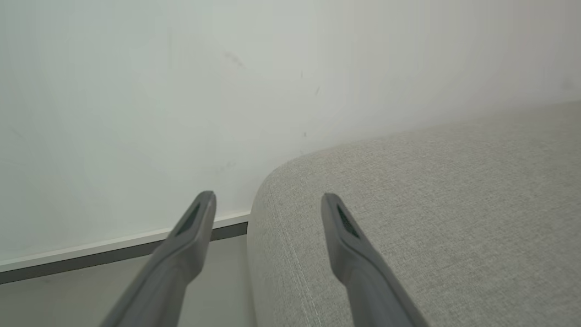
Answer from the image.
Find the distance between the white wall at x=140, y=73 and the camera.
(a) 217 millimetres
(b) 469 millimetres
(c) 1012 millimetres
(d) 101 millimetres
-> b
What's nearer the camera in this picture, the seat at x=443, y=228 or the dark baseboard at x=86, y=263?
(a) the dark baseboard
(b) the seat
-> b
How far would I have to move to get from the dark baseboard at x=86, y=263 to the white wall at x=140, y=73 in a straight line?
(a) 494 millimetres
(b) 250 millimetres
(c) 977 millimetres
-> a
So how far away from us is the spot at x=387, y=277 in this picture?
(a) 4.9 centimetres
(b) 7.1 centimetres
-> b
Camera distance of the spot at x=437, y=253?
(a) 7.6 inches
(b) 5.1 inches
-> a
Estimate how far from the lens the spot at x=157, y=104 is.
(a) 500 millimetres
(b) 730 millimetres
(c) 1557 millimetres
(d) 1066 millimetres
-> a
